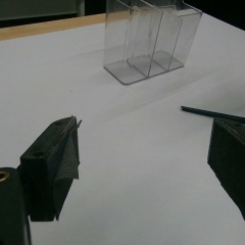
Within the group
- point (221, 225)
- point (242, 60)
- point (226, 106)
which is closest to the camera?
point (221, 225)

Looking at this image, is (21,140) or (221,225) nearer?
(221,225)

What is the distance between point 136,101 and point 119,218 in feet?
0.50

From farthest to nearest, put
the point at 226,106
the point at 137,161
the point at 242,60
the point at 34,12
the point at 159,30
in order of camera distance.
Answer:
the point at 34,12 > the point at 242,60 > the point at 226,106 > the point at 159,30 > the point at 137,161

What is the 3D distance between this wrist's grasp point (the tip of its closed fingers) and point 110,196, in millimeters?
98

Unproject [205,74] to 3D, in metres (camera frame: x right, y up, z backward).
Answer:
(0.135, 0.077, -0.358)

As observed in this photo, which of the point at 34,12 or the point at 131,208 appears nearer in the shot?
the point at 131,208

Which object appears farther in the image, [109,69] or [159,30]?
[109,69]

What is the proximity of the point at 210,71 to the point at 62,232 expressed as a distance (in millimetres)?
324

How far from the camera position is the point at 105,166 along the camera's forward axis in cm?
21.0

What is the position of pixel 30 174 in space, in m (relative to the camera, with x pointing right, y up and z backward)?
(-0.029, -0.016, -0.069)

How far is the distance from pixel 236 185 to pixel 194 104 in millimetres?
228

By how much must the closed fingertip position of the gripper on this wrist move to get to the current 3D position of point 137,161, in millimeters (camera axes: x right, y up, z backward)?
(4, -32, -107)

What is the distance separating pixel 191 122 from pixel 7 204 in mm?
245

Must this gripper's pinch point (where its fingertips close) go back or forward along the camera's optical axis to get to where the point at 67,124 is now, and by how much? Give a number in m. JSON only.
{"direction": "back", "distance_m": 0.021}

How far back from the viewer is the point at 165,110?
0.28 meters

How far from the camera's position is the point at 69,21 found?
0.50 metres

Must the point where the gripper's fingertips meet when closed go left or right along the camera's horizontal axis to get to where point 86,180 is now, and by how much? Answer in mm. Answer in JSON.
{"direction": "left", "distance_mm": 43}

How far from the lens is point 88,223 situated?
170 millimetres

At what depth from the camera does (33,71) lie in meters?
0.31

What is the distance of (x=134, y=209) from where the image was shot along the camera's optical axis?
0.18m

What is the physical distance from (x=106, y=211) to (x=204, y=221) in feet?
0.27

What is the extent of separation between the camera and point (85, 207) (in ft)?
0.59

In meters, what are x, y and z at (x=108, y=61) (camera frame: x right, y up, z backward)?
(-0.020, 0.087, -0.315)

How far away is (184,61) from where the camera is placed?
356 millimetres

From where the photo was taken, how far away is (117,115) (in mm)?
264

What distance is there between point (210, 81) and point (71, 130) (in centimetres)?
30.7
